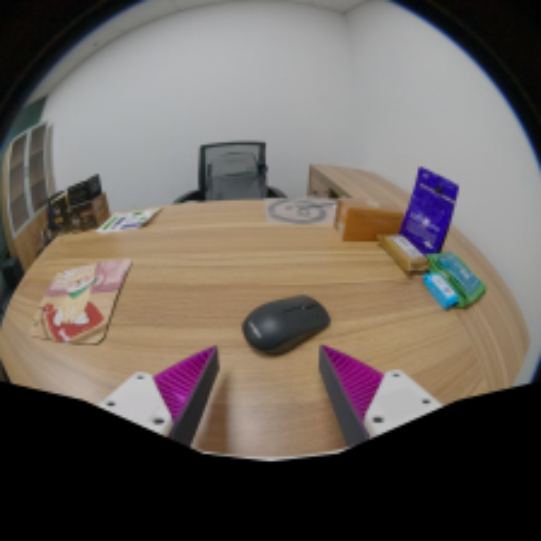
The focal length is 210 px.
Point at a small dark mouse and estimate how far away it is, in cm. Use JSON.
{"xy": [274, 327], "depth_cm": 21.7}
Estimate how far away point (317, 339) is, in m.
0.242
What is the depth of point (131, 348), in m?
0.209
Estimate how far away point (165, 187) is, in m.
1.565
